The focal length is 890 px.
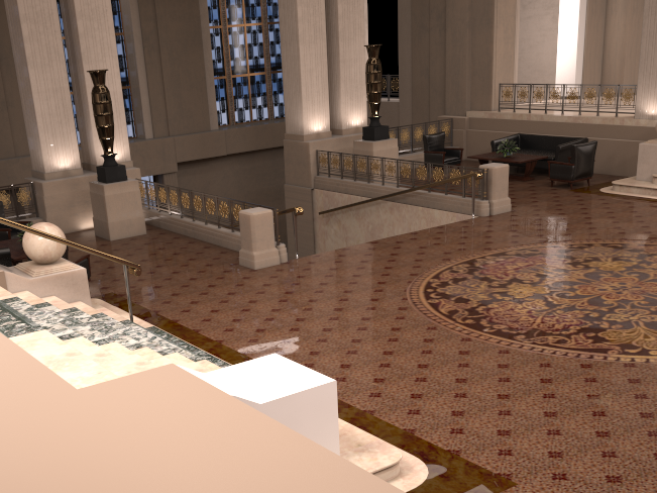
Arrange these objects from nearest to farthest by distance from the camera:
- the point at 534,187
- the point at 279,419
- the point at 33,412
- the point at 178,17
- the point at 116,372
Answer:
the point at 33,412
the point at 279,419
the point at 116,372
the point at 534,187
the point at 178,17

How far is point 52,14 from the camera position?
53.1ft

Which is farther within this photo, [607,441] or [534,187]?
[534,187]

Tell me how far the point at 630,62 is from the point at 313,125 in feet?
31.6

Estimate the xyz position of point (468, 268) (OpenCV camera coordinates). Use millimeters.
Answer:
(1937, 317, 12598)

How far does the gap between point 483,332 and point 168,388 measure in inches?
187

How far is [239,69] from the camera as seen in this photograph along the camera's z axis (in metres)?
27.0

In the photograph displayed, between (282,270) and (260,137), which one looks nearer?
(282,270)

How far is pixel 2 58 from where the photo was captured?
2229 centimetres

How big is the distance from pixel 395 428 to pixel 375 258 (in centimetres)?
604

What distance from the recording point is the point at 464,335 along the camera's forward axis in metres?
9.82

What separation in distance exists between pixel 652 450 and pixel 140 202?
11.0m

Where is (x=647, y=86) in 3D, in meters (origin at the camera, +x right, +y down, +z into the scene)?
(6.13, -3.00, 18.42)

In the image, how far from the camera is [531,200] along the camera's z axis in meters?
17.0

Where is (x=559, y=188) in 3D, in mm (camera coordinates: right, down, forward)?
(4458, -1068, 18004)

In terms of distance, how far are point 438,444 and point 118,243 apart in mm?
9490

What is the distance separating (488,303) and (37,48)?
31.6 feet

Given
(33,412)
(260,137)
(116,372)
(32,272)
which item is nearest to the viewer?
(33,412)

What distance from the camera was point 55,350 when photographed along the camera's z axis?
7.01 meters

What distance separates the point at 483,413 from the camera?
776 centimetres

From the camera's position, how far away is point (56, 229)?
1031 centimetres

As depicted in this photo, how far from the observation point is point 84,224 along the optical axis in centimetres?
1671
